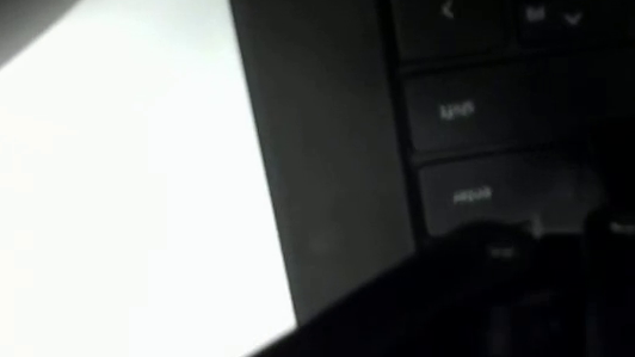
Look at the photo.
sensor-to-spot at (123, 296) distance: 189 mm
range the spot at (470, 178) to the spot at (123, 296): 74 mm
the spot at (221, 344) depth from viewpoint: 191 mm
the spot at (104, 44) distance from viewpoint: 170 mm
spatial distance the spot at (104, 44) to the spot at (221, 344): 66 mm
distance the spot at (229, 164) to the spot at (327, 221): 22 mm
